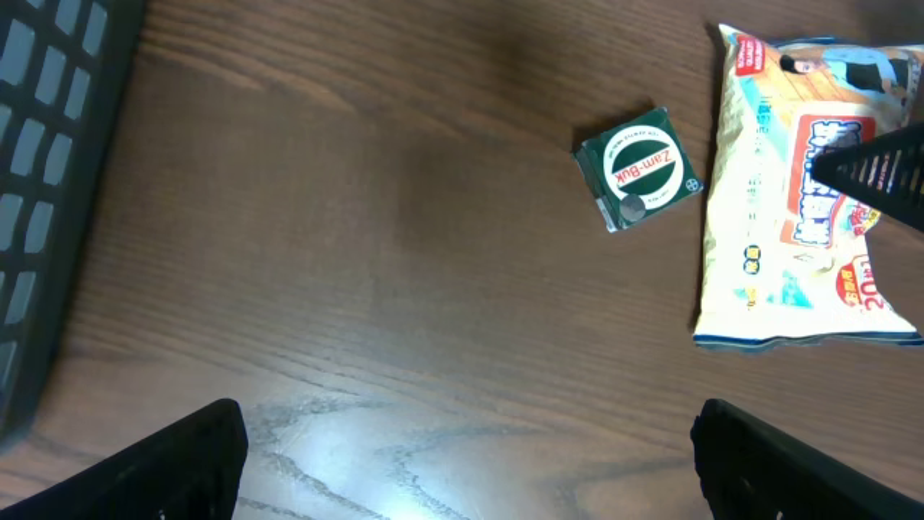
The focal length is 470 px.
If the two vertical halves of the frame changed places, would the green packet at pixel (633, 161) be found to the left of the centre line?
(A) yes
(B) no
A
Measuring sideways from the snack bag at pixel (819, 94), which edge of the frame, left or right, could a ruler reach in the shortest distance?
(A) right
(B) left
A
In a horizontally flipped, selfie-style version of this photo, is the snack bag at pixel (819, 94) on the left or right?
(A) left
(B) right
A
